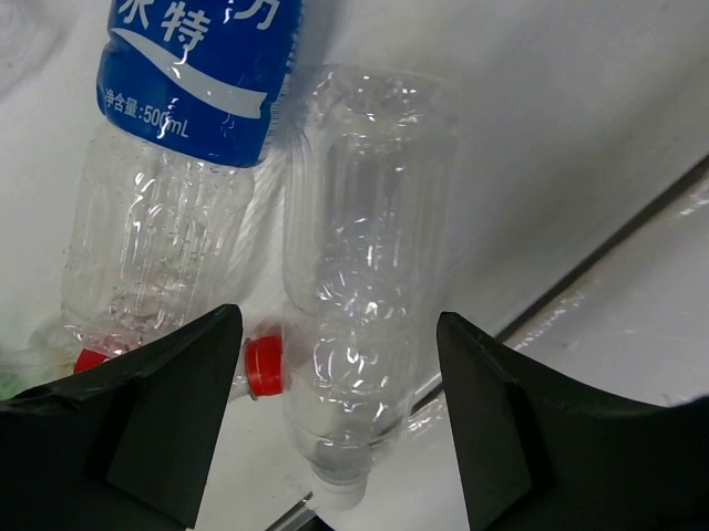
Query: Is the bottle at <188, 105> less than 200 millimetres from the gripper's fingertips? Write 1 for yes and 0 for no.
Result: 1
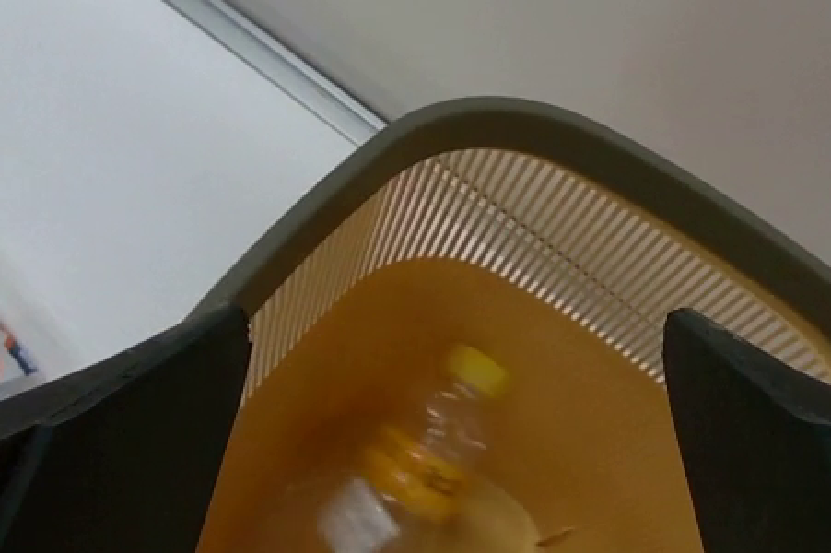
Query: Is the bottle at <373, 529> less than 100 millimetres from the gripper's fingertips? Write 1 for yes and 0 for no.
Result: 0
